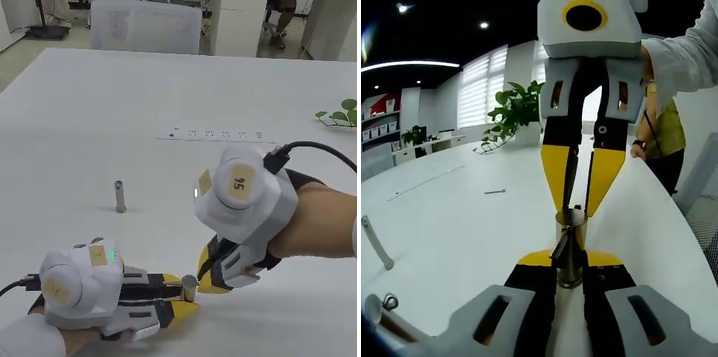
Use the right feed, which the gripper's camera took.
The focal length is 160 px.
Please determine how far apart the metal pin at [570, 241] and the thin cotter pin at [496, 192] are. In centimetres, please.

approximately 21.9 cm

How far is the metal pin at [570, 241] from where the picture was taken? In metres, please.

approximately 0.087 m

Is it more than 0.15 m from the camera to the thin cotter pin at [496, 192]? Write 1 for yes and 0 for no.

1

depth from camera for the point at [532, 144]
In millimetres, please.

approximately 803 mm

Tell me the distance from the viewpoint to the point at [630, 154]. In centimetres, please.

approximately 58.9 cm

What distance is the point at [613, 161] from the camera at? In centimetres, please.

approximately 8.8 cm

